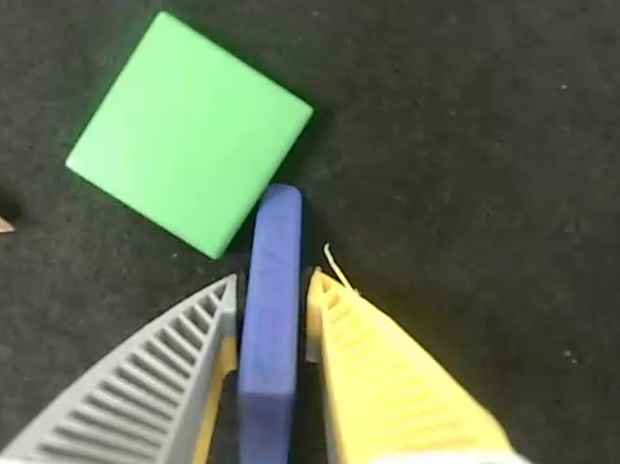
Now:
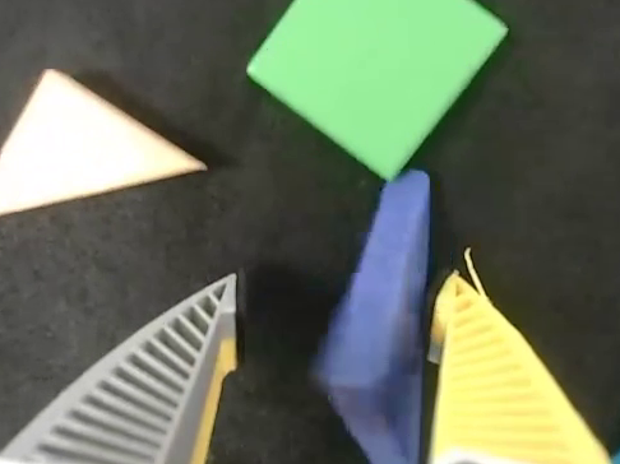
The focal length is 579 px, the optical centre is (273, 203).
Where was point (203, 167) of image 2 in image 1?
[11, 228]
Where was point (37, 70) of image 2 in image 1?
out of view
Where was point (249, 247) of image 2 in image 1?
[56, 310]
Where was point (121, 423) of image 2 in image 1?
on the gripper
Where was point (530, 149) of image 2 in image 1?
[329, 228]
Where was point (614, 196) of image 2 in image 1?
[405, 277]
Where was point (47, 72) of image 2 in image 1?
out of view
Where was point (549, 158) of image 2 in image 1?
[346, 238]
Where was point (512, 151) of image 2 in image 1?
[313, 228]
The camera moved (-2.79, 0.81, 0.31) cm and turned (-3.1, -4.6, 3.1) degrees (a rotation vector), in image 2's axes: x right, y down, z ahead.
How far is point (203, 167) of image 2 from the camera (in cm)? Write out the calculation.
Same point in image 1: (11, 228)
Lens distortion: small
Without the rotation = (11, 228) rotated by (3.1, 4.6, -3.1) degrees = (66, 209)
Parallax in x = 66 - 203 = -137 px
Pixels from centre = 66 - 273 = -207 px
Depth = (focal length * move right - pixels from centre * move ahead) / parallax = (579 * (-2.79) - (-207) * 0.31) / (-137) = (-1615.41 - (-64.17)) / (-137) = -1551.24 / (-137) = 11.3 cm
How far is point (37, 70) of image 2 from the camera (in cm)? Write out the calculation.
Same point in image 1: out of view, so can't triangulate
Depth ~ 11.8 cm
